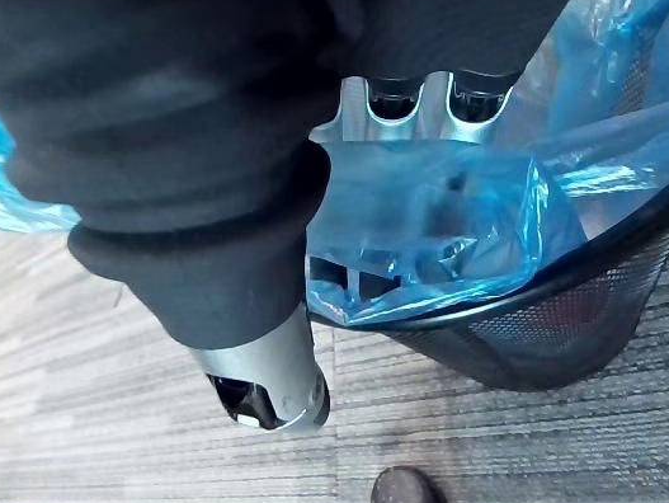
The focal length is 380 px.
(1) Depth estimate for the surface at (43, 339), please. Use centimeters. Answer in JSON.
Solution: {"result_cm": 80.7}
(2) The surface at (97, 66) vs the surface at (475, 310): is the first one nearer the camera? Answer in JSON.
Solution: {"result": true}
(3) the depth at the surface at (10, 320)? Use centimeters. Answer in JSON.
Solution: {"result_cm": 95.2}
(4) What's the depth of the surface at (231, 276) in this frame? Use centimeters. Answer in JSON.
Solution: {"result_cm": 7.1}
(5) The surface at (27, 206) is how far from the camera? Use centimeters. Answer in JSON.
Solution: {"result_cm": 11.1}
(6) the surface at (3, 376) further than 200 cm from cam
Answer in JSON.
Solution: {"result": false}
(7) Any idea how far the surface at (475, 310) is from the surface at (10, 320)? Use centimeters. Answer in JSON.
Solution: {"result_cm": 121.4}
